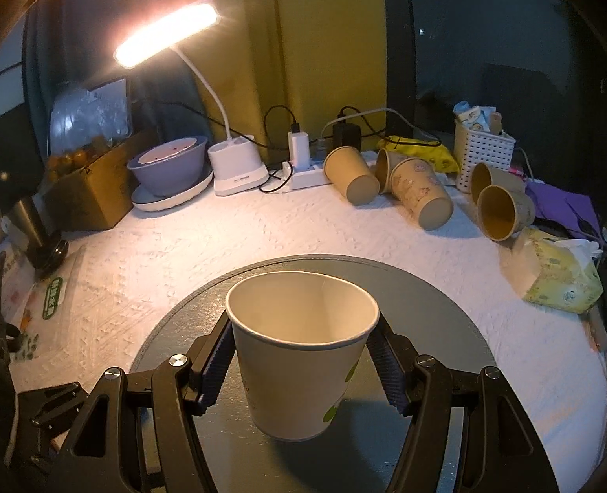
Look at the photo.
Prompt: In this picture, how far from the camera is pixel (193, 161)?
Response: About 37.3 cm.

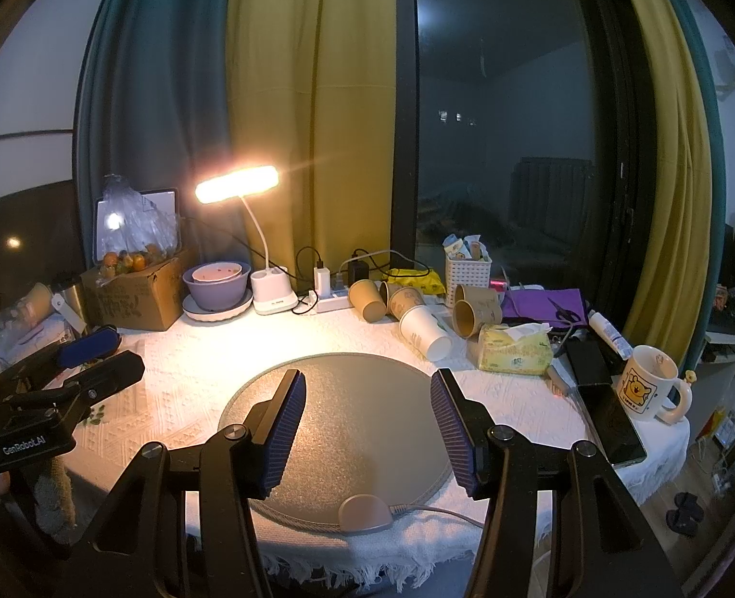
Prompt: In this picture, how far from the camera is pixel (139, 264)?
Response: About 49.0 cm.

